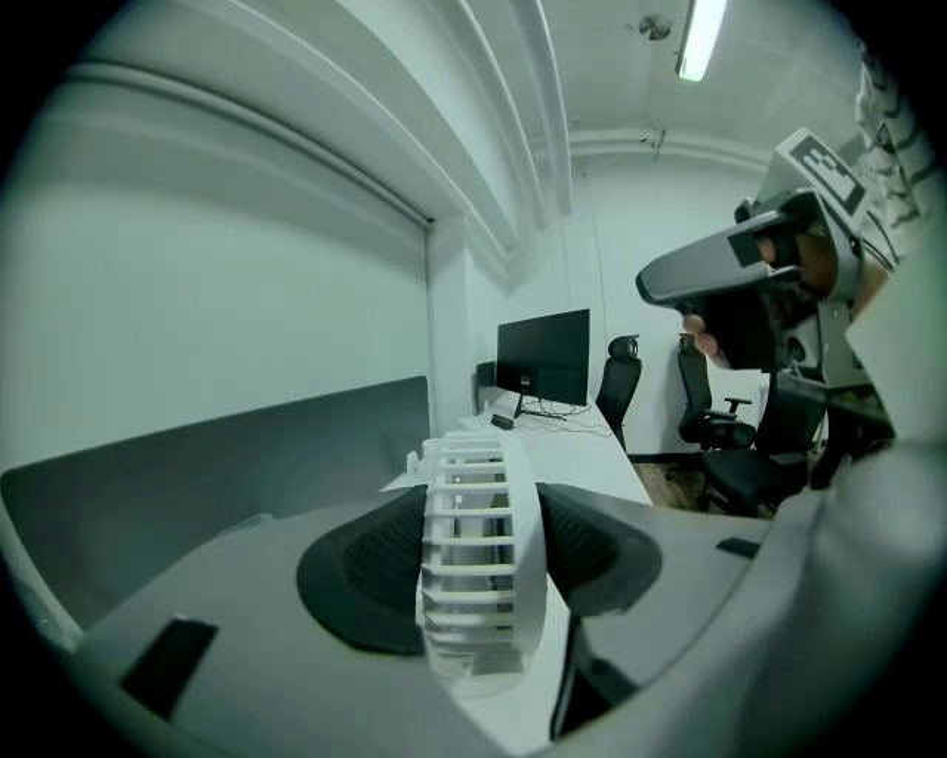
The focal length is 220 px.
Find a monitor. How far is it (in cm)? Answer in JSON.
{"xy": [540, 354], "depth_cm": 96.7}
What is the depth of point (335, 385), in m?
0.613
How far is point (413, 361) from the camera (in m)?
0.986
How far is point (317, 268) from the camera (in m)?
0.536
